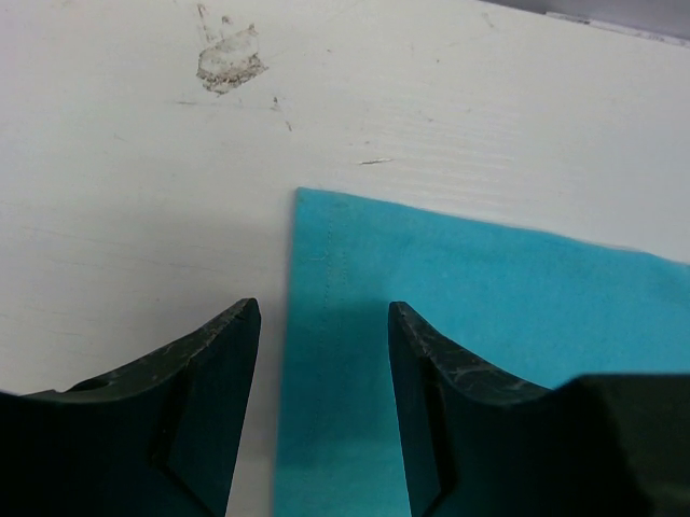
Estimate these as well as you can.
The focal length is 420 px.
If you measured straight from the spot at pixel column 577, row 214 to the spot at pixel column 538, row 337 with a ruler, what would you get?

5.5 cm.

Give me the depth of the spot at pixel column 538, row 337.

16.7 cm.

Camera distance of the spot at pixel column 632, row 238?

17.7 cm.

